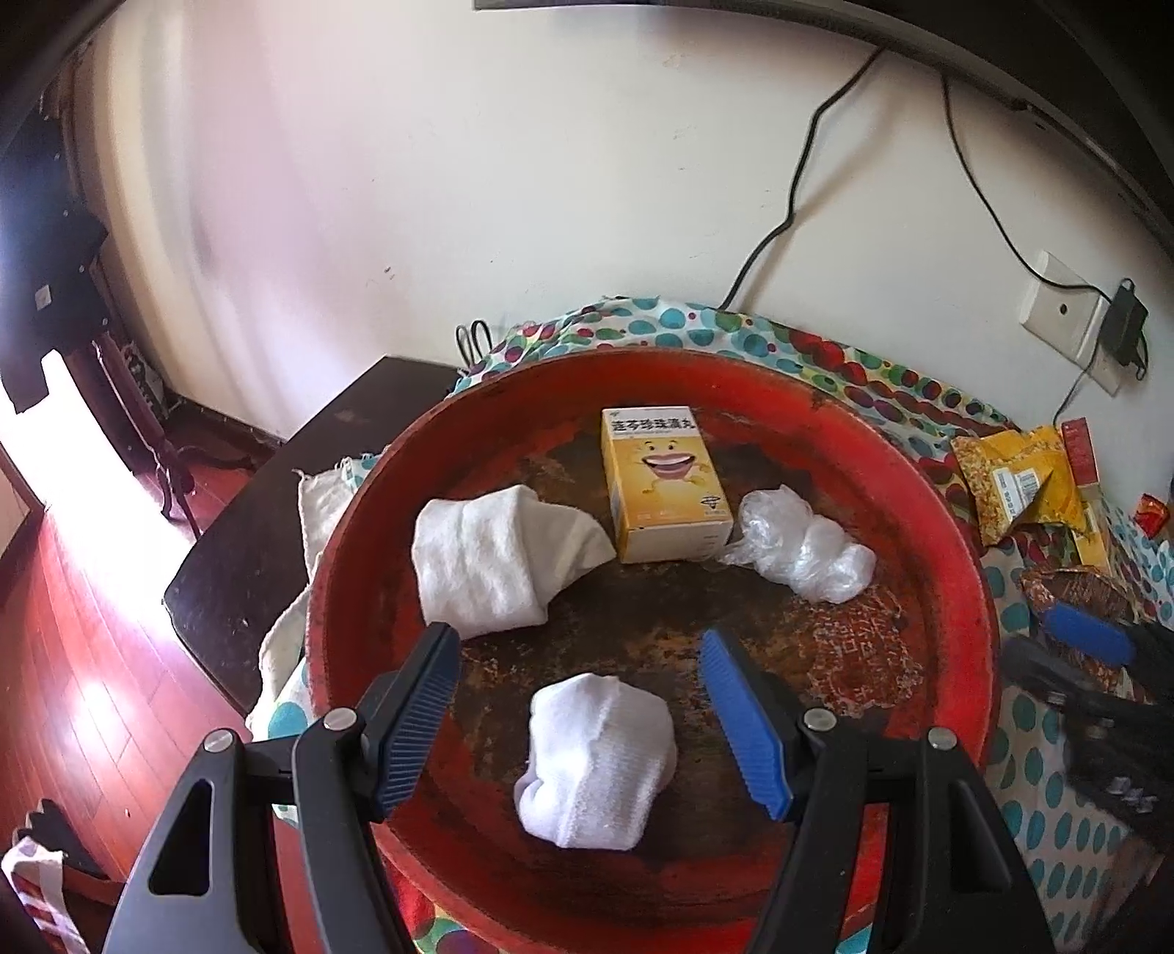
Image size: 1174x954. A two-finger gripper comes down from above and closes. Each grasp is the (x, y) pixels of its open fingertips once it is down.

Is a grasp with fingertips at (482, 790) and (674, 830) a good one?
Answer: Yes

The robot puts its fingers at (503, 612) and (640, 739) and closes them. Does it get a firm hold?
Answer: No

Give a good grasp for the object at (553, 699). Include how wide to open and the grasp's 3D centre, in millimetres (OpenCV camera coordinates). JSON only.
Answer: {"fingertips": [[500, 732], [690, 798]], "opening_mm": 73, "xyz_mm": [5, 93, 140]}

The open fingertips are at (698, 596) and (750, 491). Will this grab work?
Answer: Yes

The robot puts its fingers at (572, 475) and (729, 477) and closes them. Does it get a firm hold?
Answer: Yes

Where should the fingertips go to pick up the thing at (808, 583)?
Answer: [[603, 580], [735, 501]]

